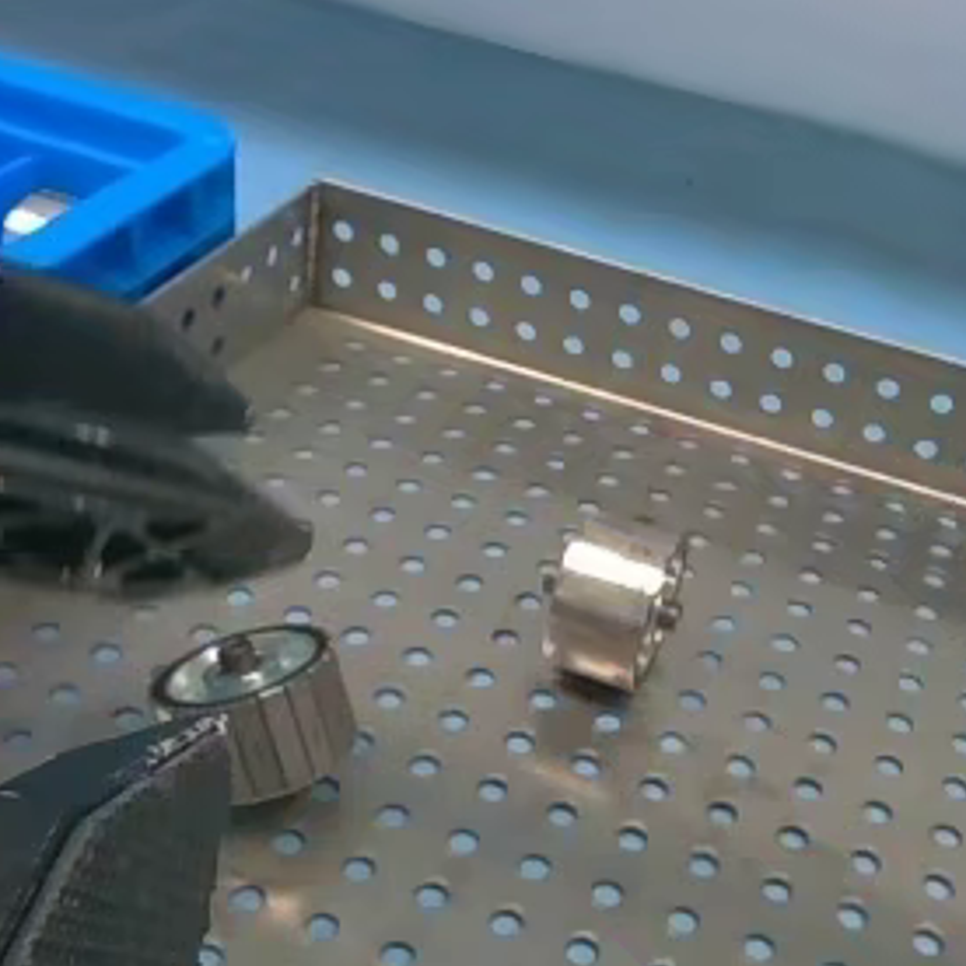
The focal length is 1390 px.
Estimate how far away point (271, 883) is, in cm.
26.6
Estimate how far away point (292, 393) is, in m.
0.395
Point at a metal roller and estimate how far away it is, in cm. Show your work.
Pixel: (271, 684)
Endpoints: (231, 634), (286, 797)
Apparent size = √((286 − 231)² + (797 − 634)²) = 172 px
True size ≈ 3.5 cm
Depth = focal length × true size ÷ apparent size = 1390 × 3.5 ÷ 172 = 28.3 cm
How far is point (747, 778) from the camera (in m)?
0.304
